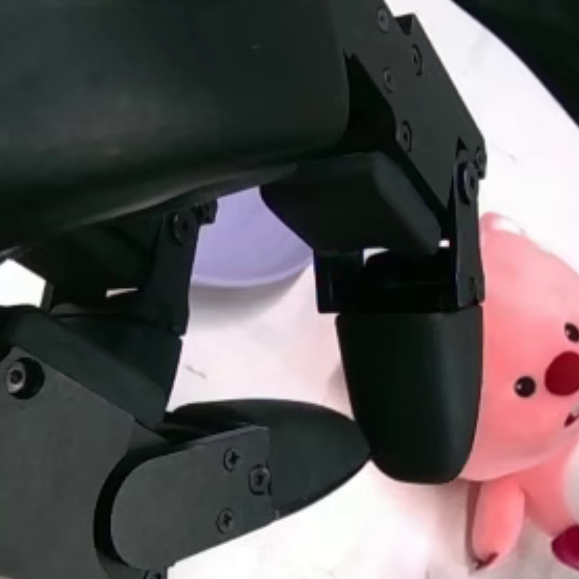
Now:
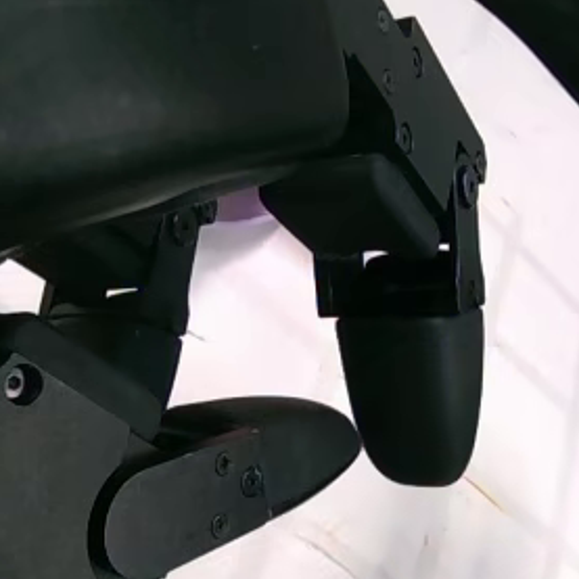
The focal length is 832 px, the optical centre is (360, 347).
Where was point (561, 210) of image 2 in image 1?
[560, 232]
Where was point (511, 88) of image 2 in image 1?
[510, 109]
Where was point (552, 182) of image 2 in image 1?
[551, 204]
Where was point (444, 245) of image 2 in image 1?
on the gripper
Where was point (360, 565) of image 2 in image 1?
out of view
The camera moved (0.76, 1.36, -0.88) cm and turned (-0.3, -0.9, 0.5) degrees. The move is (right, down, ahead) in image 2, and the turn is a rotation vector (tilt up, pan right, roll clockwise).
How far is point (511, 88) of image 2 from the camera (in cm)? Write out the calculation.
Same point in image 1: (510, 109)
Lens distortion: small
Without the rotation = (510, 109) rotated by (0.3, 0.9, -0.5) degrees = (522, 102)
Disparity in y = 102 − 88 = 14 px
Pixels from centre = 102 − 347 = -245 px
Depth = (focal length × move down − pixels from centre × move ahead) ÷ disparity = (832 × 1.36 − (-245) × (-0.88)) ÷ 14 = (1131.52 − 215.6) ÷ 14 = 915.92 ÷ 14 = 65.4 cm
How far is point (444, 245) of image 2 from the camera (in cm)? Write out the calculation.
Same point in image 1: it moves with the camera, so can't triangulate
Depth by eye ≈ 14.7 cm
